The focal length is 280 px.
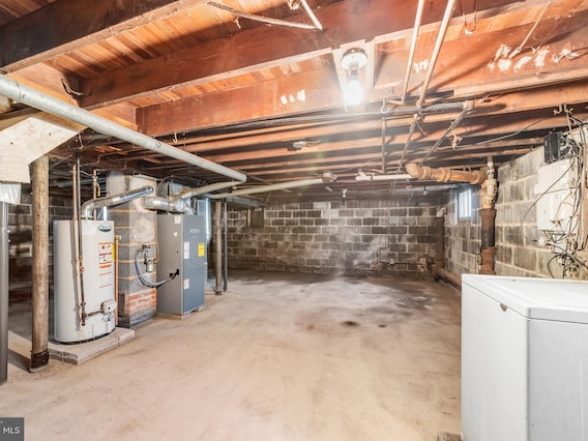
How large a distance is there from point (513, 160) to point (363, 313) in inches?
101

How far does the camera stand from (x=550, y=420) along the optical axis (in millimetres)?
896

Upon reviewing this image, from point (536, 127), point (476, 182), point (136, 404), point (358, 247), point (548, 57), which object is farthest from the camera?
point (358, 247)

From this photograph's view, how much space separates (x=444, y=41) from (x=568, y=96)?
95cm

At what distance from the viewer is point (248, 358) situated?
102 inches

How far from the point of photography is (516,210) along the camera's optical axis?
10.3 ft

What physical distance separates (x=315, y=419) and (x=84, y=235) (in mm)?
2644

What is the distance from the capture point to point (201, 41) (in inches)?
59.6

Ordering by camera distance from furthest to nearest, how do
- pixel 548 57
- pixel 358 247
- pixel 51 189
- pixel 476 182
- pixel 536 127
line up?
pixel 358 247 > pixel 51 189 > pixel 476 182 > pixel 536 127 > pixel 548 57

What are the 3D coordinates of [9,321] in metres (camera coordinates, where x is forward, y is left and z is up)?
(3.50, 3.69, -1.31)

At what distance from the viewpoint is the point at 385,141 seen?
8.84 feet

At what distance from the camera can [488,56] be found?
152cm

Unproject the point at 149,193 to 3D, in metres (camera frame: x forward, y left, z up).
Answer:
(3.56, 1.88, 0.36)

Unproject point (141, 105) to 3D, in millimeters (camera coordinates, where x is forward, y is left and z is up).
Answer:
(2254, 1256, 947)

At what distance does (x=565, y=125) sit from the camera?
2.30 meters

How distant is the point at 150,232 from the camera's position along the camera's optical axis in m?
3.74

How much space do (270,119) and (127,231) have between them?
2.50 m

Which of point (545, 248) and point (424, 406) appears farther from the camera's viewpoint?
point (545, 248)

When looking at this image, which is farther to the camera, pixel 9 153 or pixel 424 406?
pixel 424 406

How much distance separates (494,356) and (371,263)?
584 centimetres

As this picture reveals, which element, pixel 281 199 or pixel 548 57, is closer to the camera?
pixel 548 57

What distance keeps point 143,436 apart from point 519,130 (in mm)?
3428

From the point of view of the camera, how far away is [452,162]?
3.71 m
